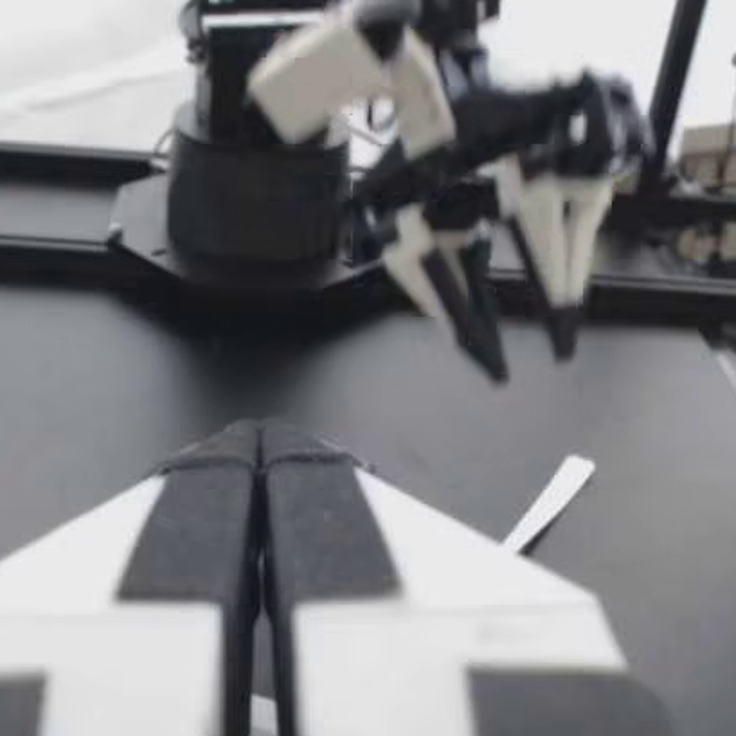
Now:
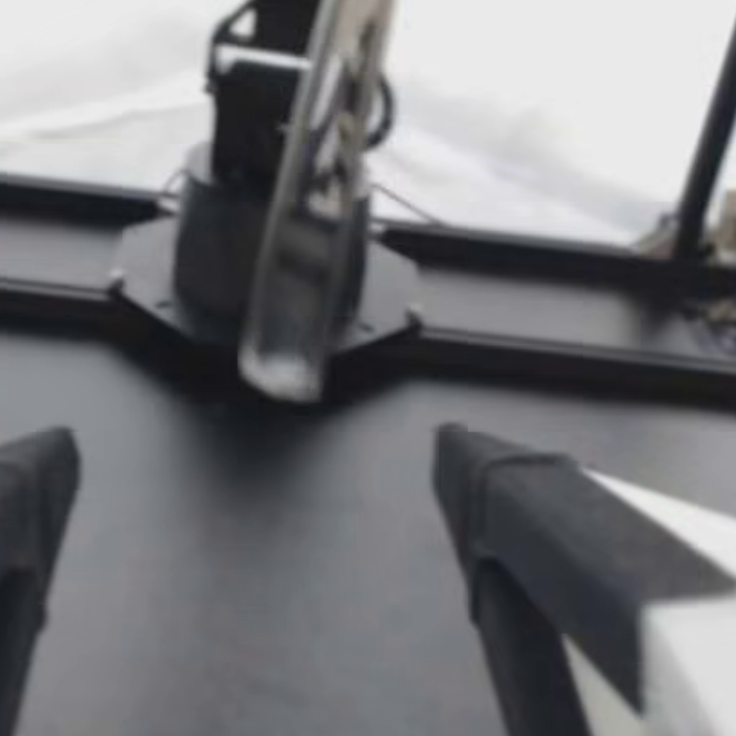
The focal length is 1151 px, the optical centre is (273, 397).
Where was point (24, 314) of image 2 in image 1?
[30, 268]
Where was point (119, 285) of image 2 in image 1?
[118, 237]
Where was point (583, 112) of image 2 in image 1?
[552, 59]
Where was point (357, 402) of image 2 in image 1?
[342, 334]
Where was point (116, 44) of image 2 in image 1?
[101, 14]
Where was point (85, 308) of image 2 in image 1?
[84, 260]
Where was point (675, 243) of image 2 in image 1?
[639, 177]
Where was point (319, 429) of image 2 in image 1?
[308, 359]
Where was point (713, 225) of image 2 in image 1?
[674, 160]
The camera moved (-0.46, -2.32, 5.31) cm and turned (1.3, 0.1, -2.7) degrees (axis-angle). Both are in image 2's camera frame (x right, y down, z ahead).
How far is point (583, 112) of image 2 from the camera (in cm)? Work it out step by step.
In image 1: (552, 59)
Lens distortion: small
With the camera's turn undone = (552, 59) rotated by (-1.3, -0.1, 2.7) degrees = (563, 101)
Shift in x = 563 - 583 = -20 px
Pixels from centre = 563 - 273 = 290 px
Depth = (focal length * move right - pixels from centre * move ahead) / shift = (1151 * (-0.46) - 290 * 5.31) / (-20) = (-529.46 - 1539.9) / (-20) = -2069.36 / (-20) = 103.5 cm
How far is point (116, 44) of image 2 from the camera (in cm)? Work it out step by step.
In image 1: (101, 14)
Lens distortion: small
With the camera's turn undone = (101, 14) rotated by (-1.3, -0.1, 2.7) degrees = (118, 35)
Shift in y = 35 - 44 = -9 px, too small to triangulate
Depth ~ 102.0 cm
